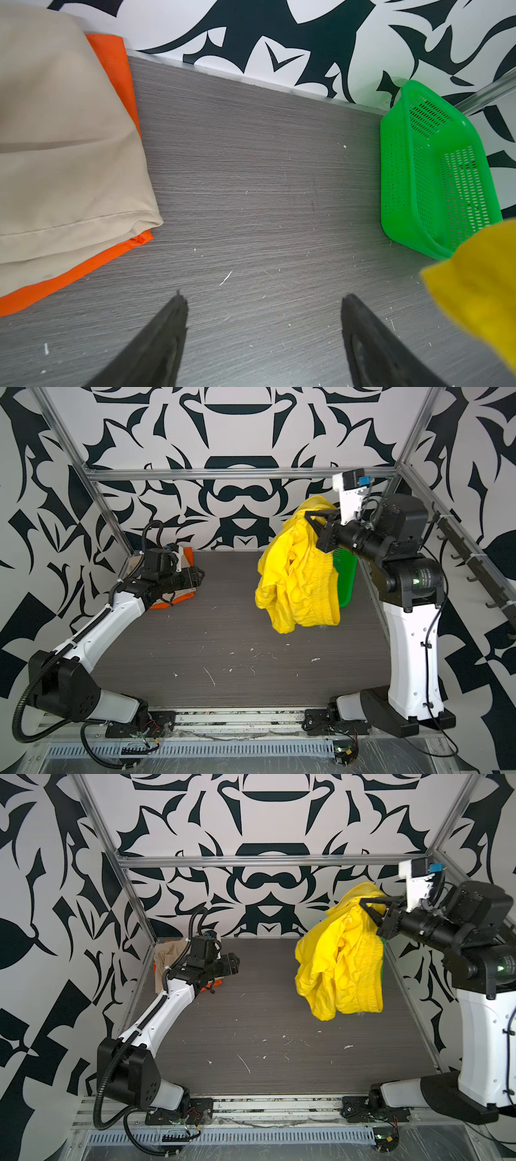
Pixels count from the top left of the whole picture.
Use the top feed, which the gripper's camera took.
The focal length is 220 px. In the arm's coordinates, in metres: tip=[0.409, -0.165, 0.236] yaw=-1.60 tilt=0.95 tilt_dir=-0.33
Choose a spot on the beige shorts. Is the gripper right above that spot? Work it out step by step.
Beige shorts: pixel (29, 150)
Where the gripper would land: (194, 297)
Gap right in the image ≈ -0.174 m
Gap up in the image ≈ 0.120 m
Image right, in the arm's axes = (cos(yaw), sin(yaw)) = (cos(-1.60), sin(-1.60)) = (-0.029, -1.000)
Image up, in the arm's axes = (-sin(yaw), cos(yaw)) = (1.000, -0.029)
Move = gap right × image right + gap up × image up = -0.174 × (-0.029, -1.000) + 0.120 × (1.000, -0.029) = (0.125, 0.171) m
Target = tip + move = (0.409, -0.165) + (0.125, 0.171) = (0.534, 0.006) m
Length of the move = √(0.125² + 0.171²) = 0.212 m
Lined up (within 0.02 m)? 0.212 ≥ 0.02, so no
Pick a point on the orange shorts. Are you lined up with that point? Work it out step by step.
Orange shorts: pixel (112, 67)
Where the gripper would land: (194, 297)
Gap right in the image ≈ -0.151 m
Gap up in the image ≈ 0.279 m
Image right, in the arm's axes = (cos(yaw), sin(yaw)) = (cos(-1.60), sin(-1.60)) = (-0.029, -1.000)
Image up, in the arm's axes = (-sin(yaw), cos(yaw)) = (1.000, -0.029)
Move = gap right × image right + gap up × image up = -0.151 × (-0.029, -1.000) + 0.279 × (1.000, -0.029) = (0.283, 0.143) m
Target = tip + move = (0.409, -0.165) + (0.283, 0.143) = (0.692, -0.022) m
Length of the move = √(0.283² + 0.143²) = 0.317 m
Lined up (within 0.02 m)? 0.317 ≥ 0.02, so no
